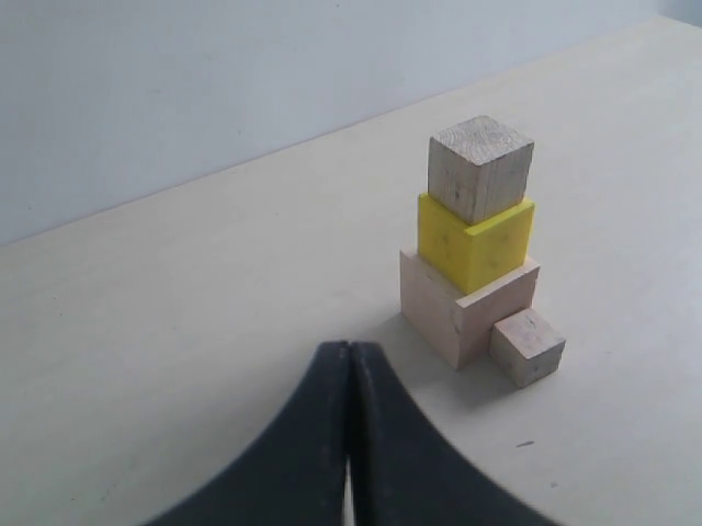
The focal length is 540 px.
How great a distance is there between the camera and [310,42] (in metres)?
0.598

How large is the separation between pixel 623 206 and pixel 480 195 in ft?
0.969

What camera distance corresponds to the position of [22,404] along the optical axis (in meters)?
0.416

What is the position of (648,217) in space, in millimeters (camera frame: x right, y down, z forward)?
(294, -21, 535)

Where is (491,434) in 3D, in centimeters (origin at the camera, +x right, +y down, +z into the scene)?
(9.9, 13.6, 37.6)

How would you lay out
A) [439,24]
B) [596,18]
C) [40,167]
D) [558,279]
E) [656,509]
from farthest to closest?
[596,18]
[439,24]
[40,167]
[558,279]
[656,509]

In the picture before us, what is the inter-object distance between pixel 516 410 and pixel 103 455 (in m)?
0.293

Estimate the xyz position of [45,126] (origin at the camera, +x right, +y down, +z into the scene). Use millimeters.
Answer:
(-283, -105, 510)

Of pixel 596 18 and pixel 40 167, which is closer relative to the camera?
pixel 40 167

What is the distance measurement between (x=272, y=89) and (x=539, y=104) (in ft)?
1.158

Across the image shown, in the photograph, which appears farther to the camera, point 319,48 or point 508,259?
point 319,48

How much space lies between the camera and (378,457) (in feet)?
0.242

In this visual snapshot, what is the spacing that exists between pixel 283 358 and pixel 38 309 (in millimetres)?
235

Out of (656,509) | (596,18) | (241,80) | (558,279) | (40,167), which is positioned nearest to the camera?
(656,509)

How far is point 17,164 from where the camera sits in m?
0.517

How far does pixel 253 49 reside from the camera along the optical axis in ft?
1.869

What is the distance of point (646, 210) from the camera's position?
54.4 cm

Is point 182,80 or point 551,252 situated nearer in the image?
point 551,252

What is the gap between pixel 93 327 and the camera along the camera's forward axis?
1.544 feet

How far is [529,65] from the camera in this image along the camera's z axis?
2.632 ft

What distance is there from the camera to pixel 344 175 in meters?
0.620

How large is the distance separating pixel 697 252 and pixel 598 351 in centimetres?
16.2

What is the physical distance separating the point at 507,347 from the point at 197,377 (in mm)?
238
